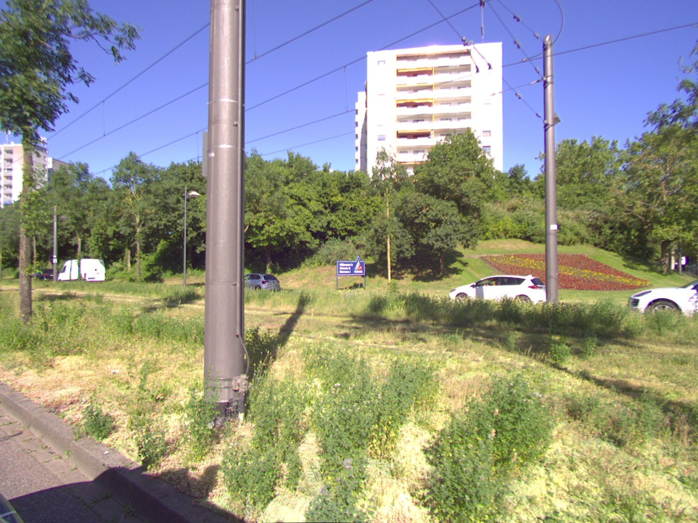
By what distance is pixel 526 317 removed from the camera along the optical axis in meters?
10.3

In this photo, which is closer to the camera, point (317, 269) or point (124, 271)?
point (317, 269)

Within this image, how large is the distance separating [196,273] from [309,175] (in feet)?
52.7

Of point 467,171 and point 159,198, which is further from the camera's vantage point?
point 467,171

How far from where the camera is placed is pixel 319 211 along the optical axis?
38.7 m

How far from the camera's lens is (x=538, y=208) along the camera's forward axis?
136 feet

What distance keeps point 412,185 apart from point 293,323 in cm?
785

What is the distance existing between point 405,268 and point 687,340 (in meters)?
27.0

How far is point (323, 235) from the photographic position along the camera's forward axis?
41.5 metres

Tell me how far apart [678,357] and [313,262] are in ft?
111

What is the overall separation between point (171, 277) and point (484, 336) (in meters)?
44.9

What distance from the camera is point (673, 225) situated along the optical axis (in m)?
32.0

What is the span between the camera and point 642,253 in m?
39.1

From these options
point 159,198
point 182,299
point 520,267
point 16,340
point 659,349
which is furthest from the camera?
point 520,267

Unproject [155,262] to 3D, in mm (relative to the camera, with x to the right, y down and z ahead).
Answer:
(-25040, 94, 54405)

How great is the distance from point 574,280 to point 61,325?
3039 cm

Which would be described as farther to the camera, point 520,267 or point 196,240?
point 196,240

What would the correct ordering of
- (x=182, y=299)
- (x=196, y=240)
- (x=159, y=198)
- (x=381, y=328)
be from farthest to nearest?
(x=196, y=240), (x=159, y=198), (x=182, y=299), (x=381, y=328)

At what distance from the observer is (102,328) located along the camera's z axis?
8743mm

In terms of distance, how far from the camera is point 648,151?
35.0 meters

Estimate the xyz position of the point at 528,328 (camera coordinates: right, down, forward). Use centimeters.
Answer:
(382, 140, 961)

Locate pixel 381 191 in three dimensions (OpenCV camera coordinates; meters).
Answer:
(1.23, -2.65, 16.98)

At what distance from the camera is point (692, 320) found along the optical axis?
8901 mm
